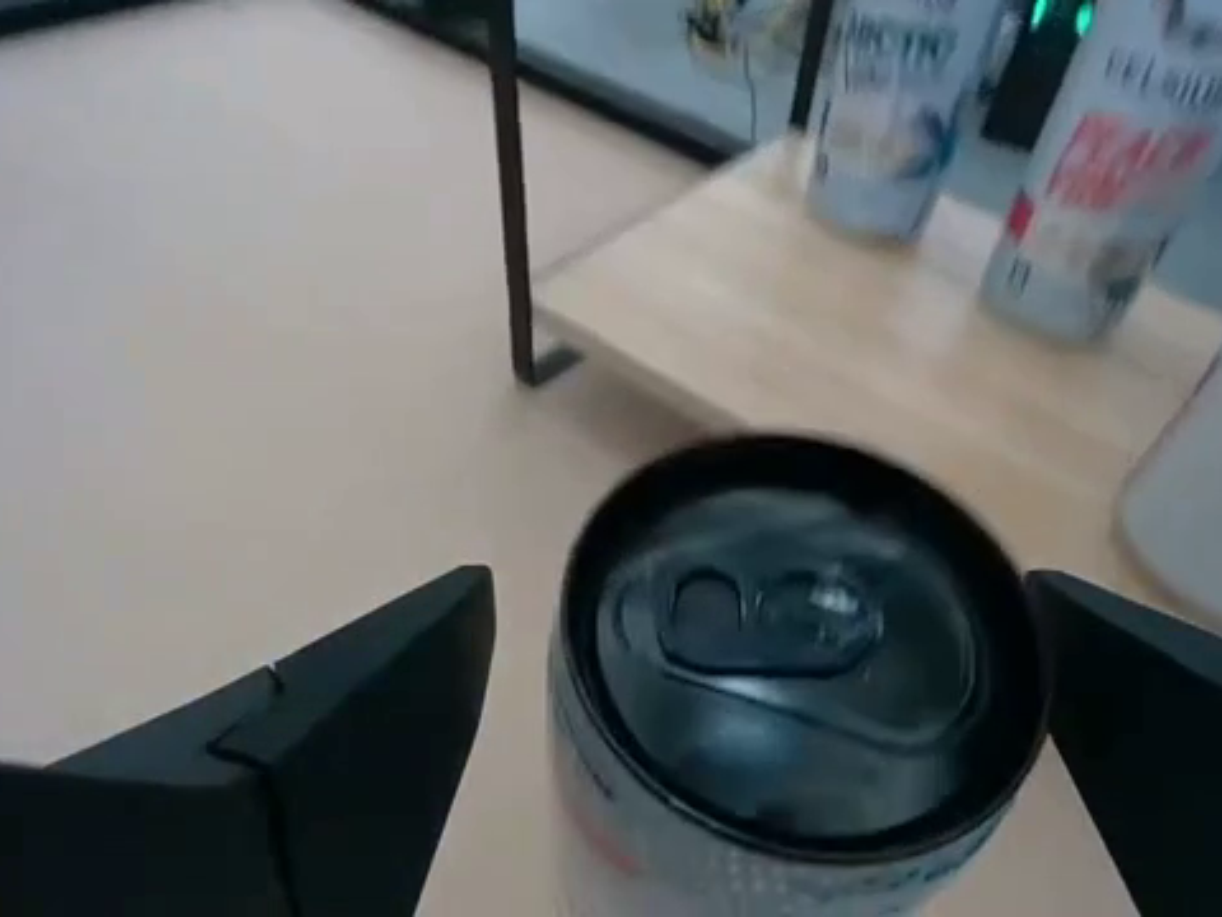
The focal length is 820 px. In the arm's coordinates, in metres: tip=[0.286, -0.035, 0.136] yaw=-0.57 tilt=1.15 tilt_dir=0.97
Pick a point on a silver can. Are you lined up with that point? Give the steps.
Silver can: pixel (915, 42)
Spot straight below the gripper: below the picture
Gap right in the picture ≈ 0.071 m
Gap up in the picture ≈ 0.245 m
Picture right, in the arm's axes = (cos(yaw), sin(yaw)) = (cos(-0.57), sin(-0.57)) = (0.842, -0.540)
Picture up, in the arm's axes = (-sin(yaw), cos(yaw)) = (0.540, 0.842)
Move = gap right * picture right + gap up * picture up = 0.071 * (0.842, -0.540) + 0.245 * (0.540, 0.842) = (0.192, 0.168) m
New position = tip + move = (0.286, -0.035) + (0.192, 0.168) = (0.478, 0.133) m
Length of the move = sqrt(0.192^2 + 0.168^2) = 0.255 m
Lined up (within 0.02 m)? 0.255 >= 0.02, so no
